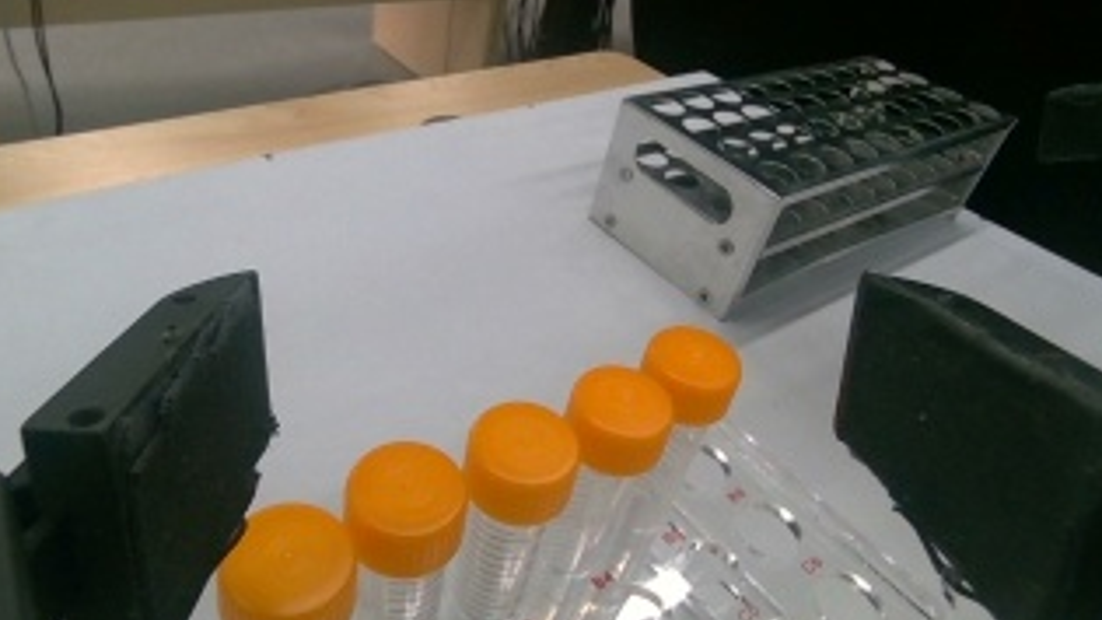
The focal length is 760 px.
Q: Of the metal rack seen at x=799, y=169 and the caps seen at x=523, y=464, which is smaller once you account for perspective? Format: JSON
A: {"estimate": "caps"}
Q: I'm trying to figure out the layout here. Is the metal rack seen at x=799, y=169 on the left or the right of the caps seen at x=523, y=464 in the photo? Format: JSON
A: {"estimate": "right"}
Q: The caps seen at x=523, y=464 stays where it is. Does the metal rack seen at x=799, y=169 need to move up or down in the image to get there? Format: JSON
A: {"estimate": "down"}
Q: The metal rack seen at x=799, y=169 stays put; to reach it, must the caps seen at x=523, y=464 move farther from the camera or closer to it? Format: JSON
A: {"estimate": "farther"}
